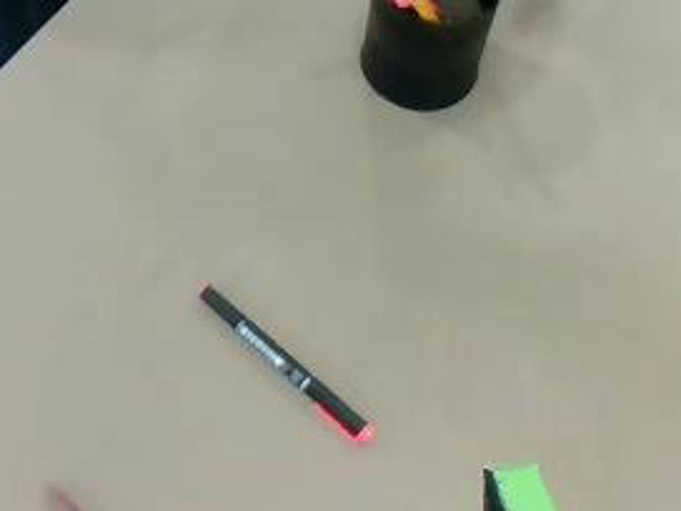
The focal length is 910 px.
If you measured straight from the spot at (399, 206) to the spot at (291, 281) with a ruler, what would you get? (in cm) Just the number. 8.6
How far away does the spot at (534, 38) sit from the point where this was shot? (in cm) Just the number. 63.7
What's the distance between the spot at (351, 73) and the spot at (31, 321)? (in cm) Just the number. 27.1
Is it the spot at (216, 462) or the spot at (351, 73) that's farther from the camera? spot at (351, 73)
Guess how far the spot at (291, 281) is from the lens. (in cm) Just the number. 55.8
